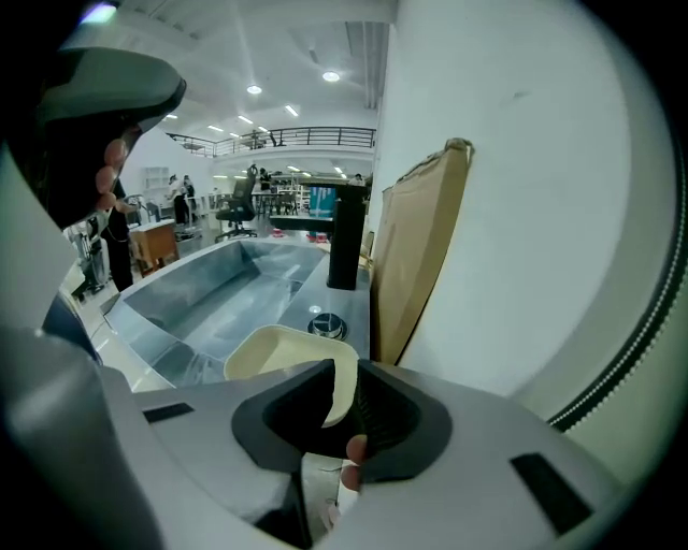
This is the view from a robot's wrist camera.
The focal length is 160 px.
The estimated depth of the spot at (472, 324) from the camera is 71 millimeters.
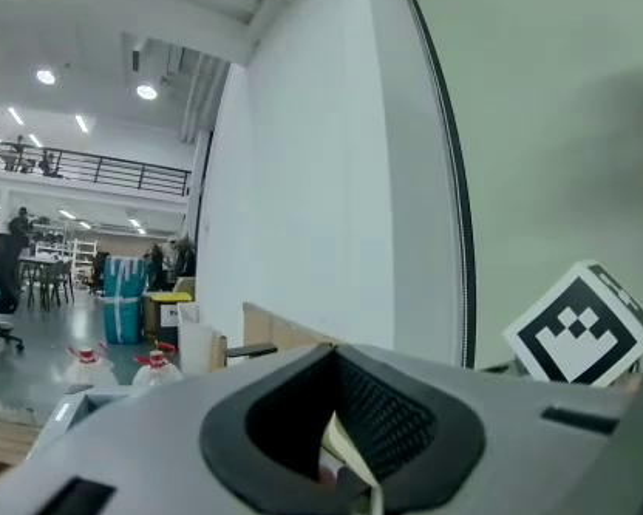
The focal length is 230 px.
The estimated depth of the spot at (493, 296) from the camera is 385 millimeters.
